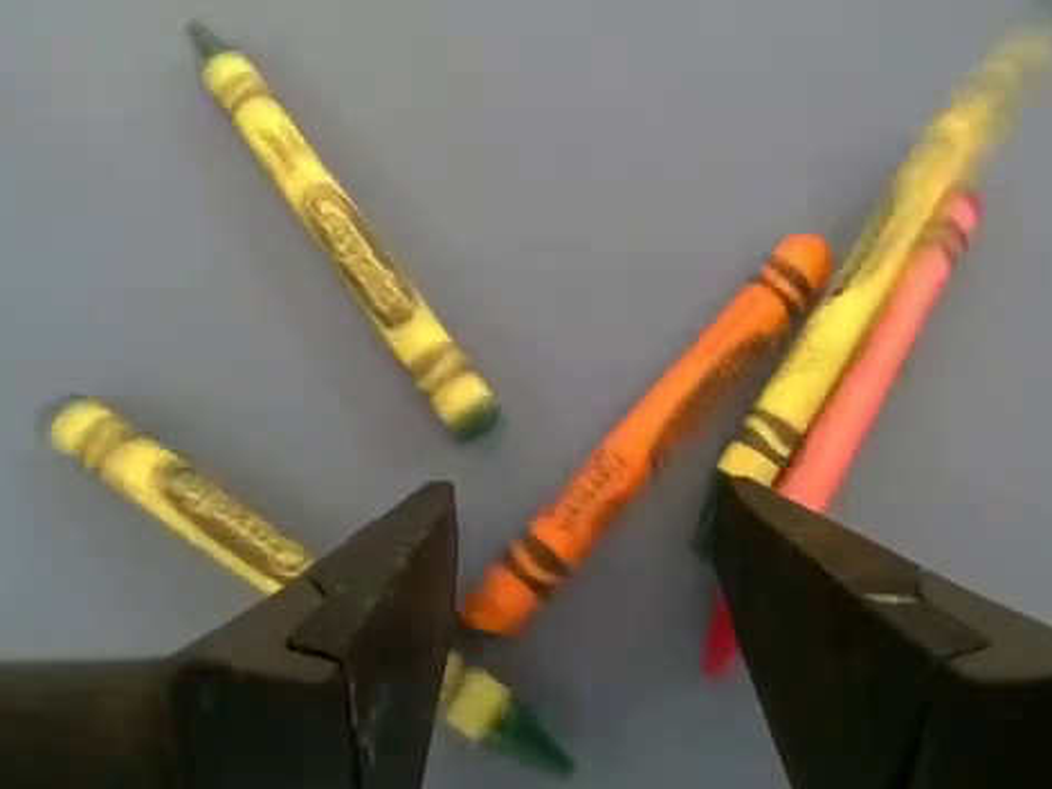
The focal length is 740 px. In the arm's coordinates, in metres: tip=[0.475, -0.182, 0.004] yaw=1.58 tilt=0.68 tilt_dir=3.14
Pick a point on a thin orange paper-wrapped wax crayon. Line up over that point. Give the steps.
Thin orange paper-wrapped wax crayon: at (655, 432)
Going straight down, the gripper lands at: (589, 527)
Gap right in the image ≈ 0.010 m
Gap up in the image ≈ 0.015 m
Image right, in the arm's axes = (cos(yaw), sin(yaw)) = (cos(1.58), sin(1.58)) = (-0.009, 1.000)
Image up, in the arm's axes = (-sin(yaw), cos(yaw)) = (-1.000, -0.009)
Move = gap right * image right + gap up * image up = 0.010 * (-0.009, 1.000) + 0.015 * (-1.000, -0.009) = (-0.015, 0.010) m
New position = tip + move = (0.475, -0.182) + (-0.015, 0.010) = (0.460, -0.172) m
Length of the move = sqrt((-0.015)^2 + 0.010^2) = 0.018 m
Already lined up (within 0.02 m)? 0.018 < 0.02, so yes
